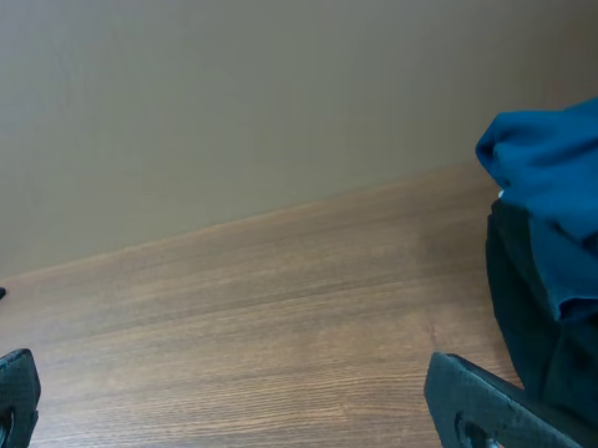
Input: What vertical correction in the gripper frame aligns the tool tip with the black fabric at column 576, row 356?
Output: 4.1 inches down.
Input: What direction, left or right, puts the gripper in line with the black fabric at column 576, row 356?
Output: Right.
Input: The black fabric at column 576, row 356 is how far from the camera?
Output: 9.6 inches.
